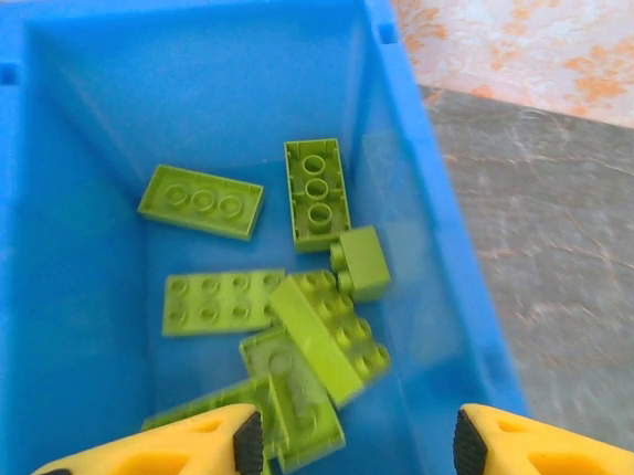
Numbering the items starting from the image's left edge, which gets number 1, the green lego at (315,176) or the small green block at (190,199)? The small green block.
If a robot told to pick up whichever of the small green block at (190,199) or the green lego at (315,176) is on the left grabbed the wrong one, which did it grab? The green lego.
